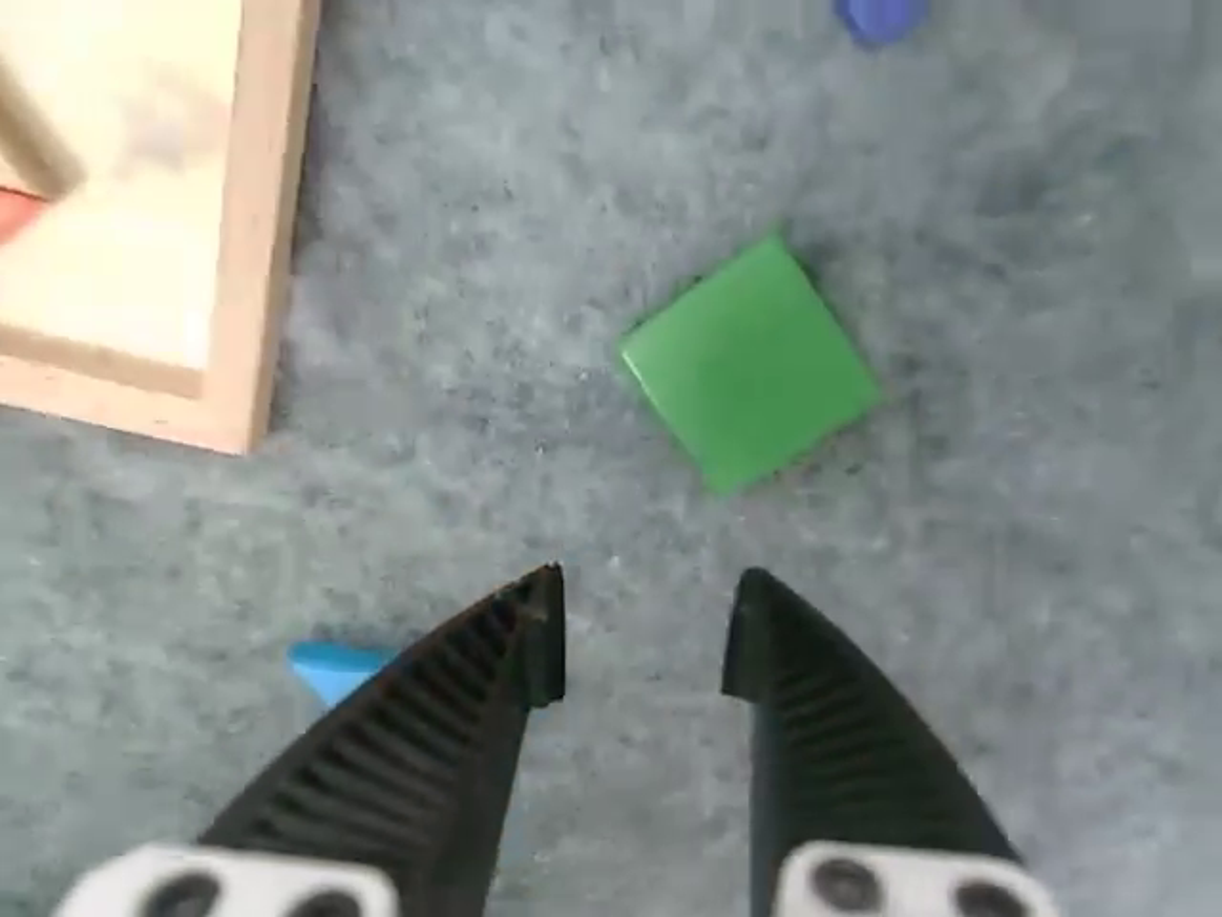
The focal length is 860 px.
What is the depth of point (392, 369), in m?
0.165
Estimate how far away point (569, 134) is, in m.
0.151
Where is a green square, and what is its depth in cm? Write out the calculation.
Position in the image: (747, 360)
Edges: (693, 287), (807, 452)
Apparent size = √((807 − 693)² + (452 − 287)²) = 201 px
Real size ≈ 3.7 cm
Distance from the camera = focal length × real size ÷ apparent size = 860 × 3.7 ÷ 201 = 15.8 cm
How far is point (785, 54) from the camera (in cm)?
14.7
